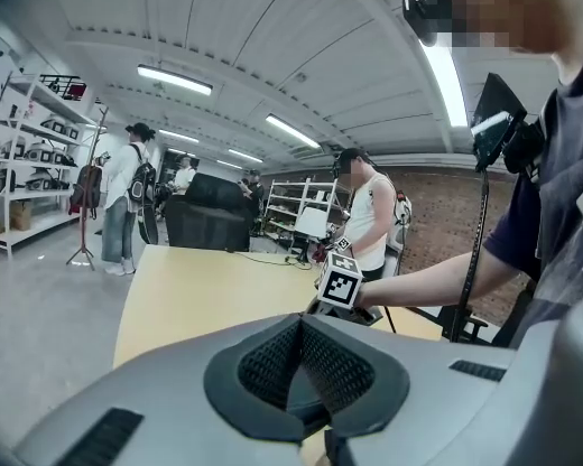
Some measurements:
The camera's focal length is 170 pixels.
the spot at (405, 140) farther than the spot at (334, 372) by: 254.2cm
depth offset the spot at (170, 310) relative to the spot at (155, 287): -6.2cm
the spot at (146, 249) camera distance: 63.8cm
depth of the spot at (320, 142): 377.1cm
